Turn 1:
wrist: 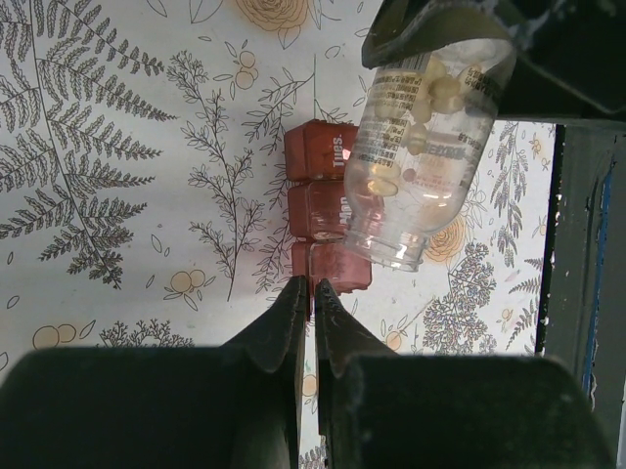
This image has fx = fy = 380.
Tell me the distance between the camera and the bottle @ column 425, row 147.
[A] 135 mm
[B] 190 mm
[A] 135 mm
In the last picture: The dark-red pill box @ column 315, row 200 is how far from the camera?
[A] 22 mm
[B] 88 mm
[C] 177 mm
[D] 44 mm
[C] 177 mm
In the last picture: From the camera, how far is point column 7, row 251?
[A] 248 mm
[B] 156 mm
[B] 156 mm
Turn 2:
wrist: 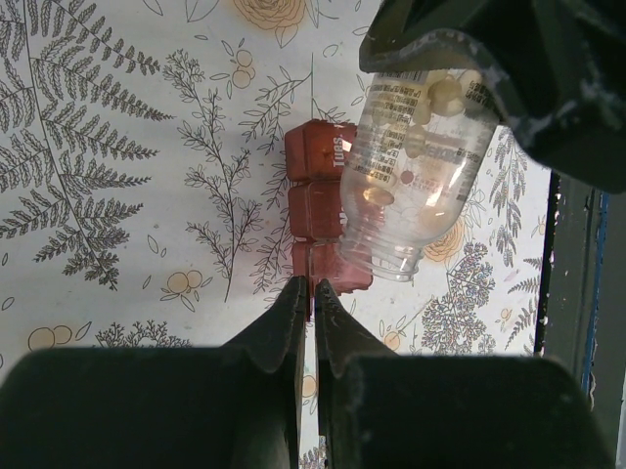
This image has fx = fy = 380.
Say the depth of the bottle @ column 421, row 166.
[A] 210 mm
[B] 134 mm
[B] 134 mm
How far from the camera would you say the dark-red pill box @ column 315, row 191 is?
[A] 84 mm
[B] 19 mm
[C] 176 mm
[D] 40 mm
[C] 176 mm
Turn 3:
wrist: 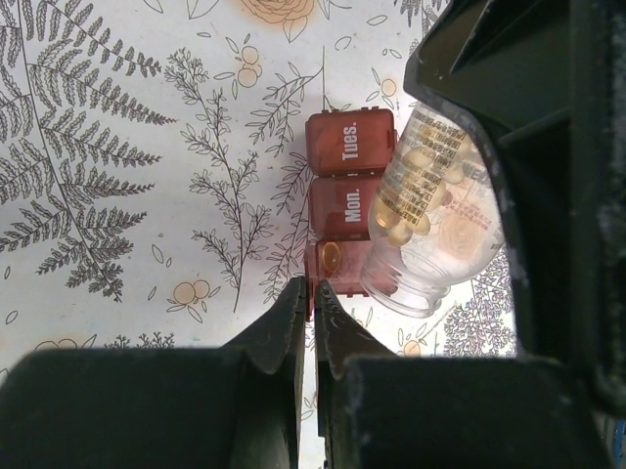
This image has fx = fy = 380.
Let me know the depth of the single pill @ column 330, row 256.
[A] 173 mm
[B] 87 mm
[A] 173 mm
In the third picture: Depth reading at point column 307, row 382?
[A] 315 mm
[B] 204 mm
[B] 204 mm
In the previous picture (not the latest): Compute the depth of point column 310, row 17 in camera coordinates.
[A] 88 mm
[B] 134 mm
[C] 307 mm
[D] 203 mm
[D] 203 mm
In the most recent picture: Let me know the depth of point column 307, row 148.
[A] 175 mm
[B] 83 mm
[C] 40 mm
[A] 175 mm
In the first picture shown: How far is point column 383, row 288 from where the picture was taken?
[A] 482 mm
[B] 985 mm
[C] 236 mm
[C] 236 mm
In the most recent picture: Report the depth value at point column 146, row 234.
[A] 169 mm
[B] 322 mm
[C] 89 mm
[A] 169 mm
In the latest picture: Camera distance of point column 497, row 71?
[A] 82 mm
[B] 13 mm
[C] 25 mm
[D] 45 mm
[A] 82 mm
